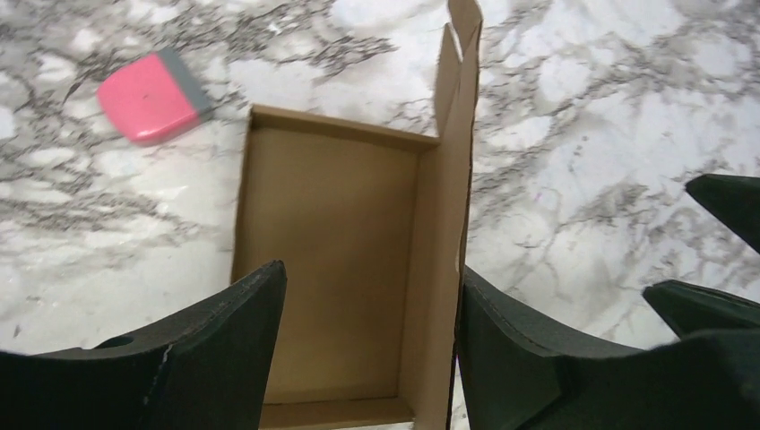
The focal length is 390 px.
[request] Gripper's trailing side when heading for the pink eraser at (154, 100), camera view: left or right?
[reply] Right
[request] If the gripper moves right in the camera's view, relative to the pink eraser at (154, 100) is it heading toward it or away from it?
[reply] Away from it
